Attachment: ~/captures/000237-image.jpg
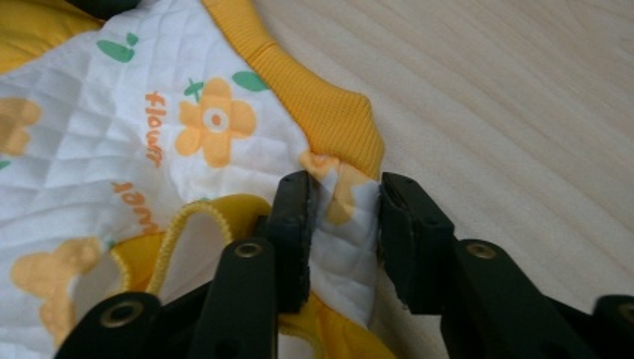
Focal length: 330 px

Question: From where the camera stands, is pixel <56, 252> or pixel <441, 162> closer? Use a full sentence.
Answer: Comparing how far pixel <56, 252> and pixel <441, 162> are from the camera, the nearer is pixel <56, 252>.

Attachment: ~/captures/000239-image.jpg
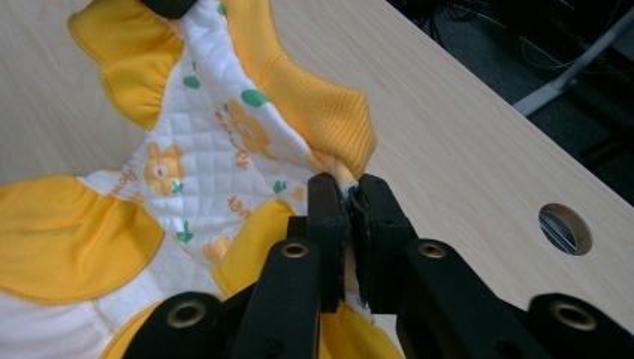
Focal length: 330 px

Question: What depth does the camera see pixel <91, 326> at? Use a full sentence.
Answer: The distance from the camera to pixel <91, 326> is 196 mm.

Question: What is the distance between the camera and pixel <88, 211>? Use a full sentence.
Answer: Measured from the camera, pixel <88, 211> is 226 mm away.

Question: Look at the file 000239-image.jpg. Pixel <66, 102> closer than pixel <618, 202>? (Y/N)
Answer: Y

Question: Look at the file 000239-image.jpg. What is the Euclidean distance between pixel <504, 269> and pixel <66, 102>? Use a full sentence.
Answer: Taking depth into account, pixel <504, 269> and pixel <66, 102> are 392 mm apart.

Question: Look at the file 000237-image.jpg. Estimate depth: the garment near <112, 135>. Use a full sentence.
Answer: The depth at the garment near <112, 135> is 112 mm.

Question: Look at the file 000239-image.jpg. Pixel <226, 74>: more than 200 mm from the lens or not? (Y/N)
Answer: N

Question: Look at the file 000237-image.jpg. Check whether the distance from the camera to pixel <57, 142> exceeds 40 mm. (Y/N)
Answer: Y

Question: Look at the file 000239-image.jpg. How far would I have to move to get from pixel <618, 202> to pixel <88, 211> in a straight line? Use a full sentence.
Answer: The real-world distance between pixel <618, 202> and pixel <88, 211> is approximately 465 mm.

